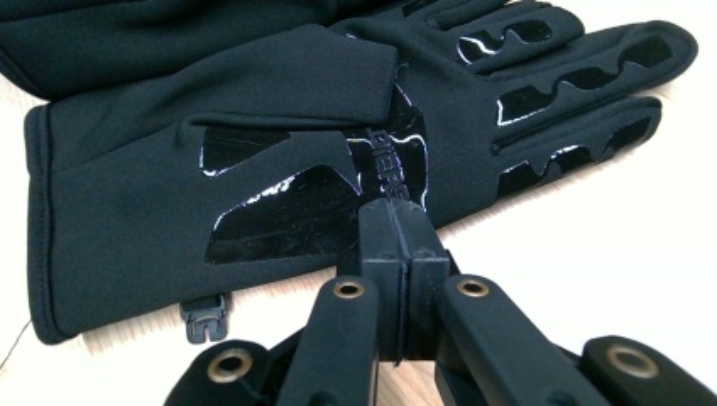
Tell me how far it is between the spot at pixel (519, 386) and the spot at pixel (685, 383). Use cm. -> 2.5 centimeters
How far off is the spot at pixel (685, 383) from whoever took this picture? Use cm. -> About 5.0 centimeters from the camera.
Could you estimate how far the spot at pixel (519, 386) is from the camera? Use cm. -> About 4.6 centimeters from the camera.
